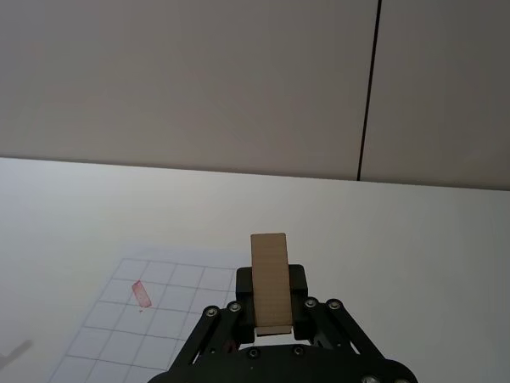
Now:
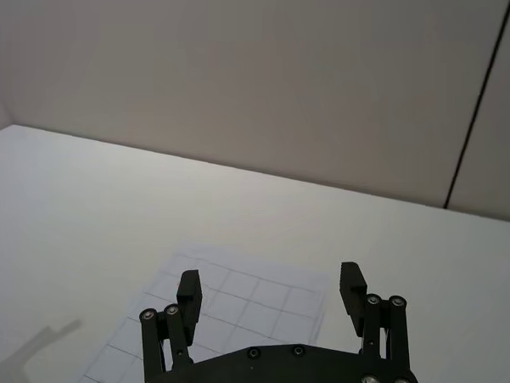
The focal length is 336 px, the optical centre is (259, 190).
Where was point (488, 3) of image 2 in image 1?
[362, 8]
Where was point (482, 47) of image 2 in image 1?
[364, 43]
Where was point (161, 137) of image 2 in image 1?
[89, 147]
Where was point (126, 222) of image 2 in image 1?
[64, 236]
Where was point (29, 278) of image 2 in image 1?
out of view
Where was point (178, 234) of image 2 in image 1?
[121, 239]
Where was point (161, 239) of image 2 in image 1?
[104, 246]
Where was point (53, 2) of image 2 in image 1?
out of view
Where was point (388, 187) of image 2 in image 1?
[309, 168]
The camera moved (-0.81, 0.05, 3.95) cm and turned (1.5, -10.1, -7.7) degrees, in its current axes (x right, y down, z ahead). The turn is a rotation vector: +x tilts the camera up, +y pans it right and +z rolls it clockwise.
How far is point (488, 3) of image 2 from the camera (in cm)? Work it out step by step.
In image 1: (362, 8)
Lens distortion: small
Corrected for the turn = (362, 8) rotated by (-1.5, 10.1, 7.7) degrees = (454, 26)
Disparity in x = 454 - 488 = -34 px
Pixels from centre = 454 - 259 = 195 px
Depth = (focal length * move right - pixels from centre * move ahead) / disparity = (336 * (-0.81) - 195 * 3.95) / (-34) = (-272.16 - 770.25) / (-34) = -1042.41 / (-34) = 30.7 cm
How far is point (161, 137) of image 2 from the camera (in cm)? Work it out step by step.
In image 1: (89, 147)
Lens distortion: small
Corrected for the turn = (89, 147) rotated by (-1.5, 10.1, 7.7) degrees = (164, 141)
Disparity in y = 141 - 137 = 4 px, too small to triangulate
Estimated depth ~ 61.4 cm
